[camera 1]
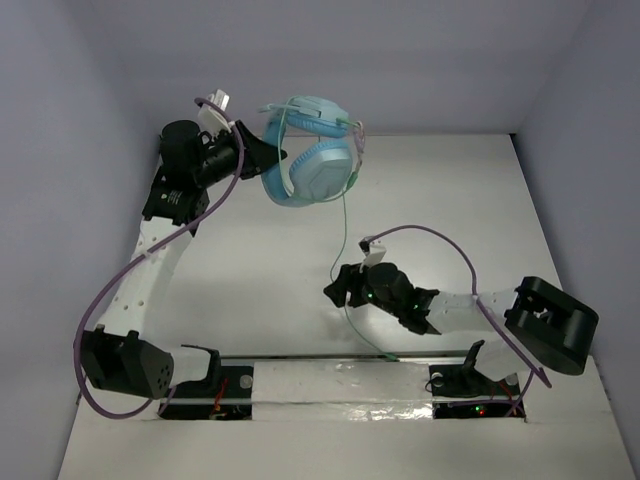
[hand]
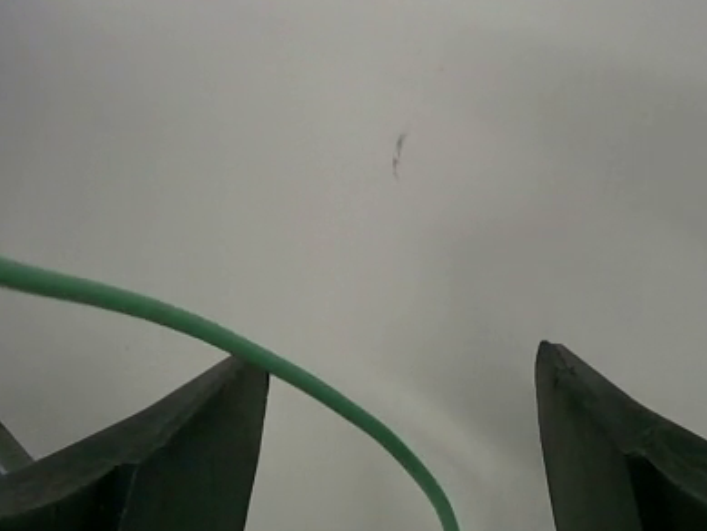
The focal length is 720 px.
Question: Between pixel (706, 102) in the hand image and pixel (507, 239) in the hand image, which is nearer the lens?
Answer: It's pixel (706, 102) in the hand image.

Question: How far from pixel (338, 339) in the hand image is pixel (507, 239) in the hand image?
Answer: 6.6cm

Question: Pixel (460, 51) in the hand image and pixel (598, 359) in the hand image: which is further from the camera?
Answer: It's pixel (460, 51) in the hand image.

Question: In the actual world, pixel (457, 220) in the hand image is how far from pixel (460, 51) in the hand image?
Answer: My estimate is 5.3cm.

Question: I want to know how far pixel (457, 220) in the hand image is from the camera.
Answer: It's 21.4cm away.

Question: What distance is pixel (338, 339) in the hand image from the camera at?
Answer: 23.5cm.

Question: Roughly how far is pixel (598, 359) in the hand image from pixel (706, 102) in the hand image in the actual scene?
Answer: roughly 7.1cm

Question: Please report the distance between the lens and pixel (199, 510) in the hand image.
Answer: 10.9cm.

